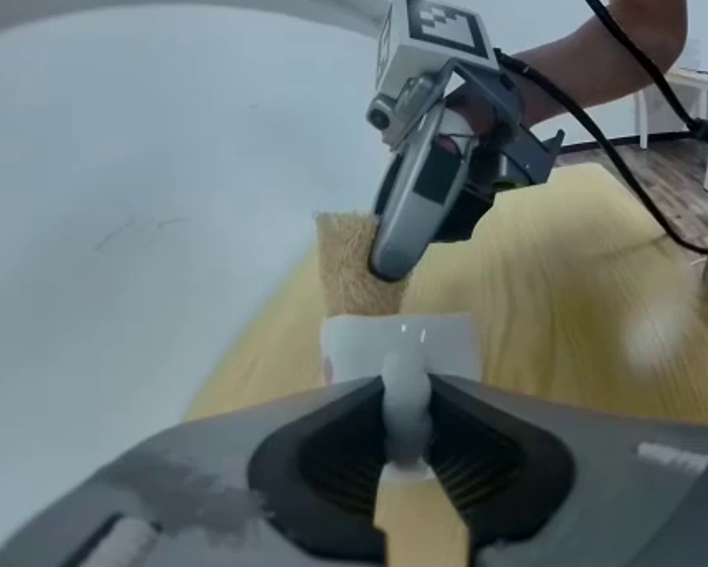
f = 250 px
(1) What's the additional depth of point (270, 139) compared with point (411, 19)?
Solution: Point (270, 139) sits deeper in the scene than point (411, 19), by 0.366 m.
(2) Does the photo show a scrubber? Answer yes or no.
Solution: yes
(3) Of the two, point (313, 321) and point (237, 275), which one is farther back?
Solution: Depth comparison of point (313, 321) and point (237, 275): the farther is point (237, 275).
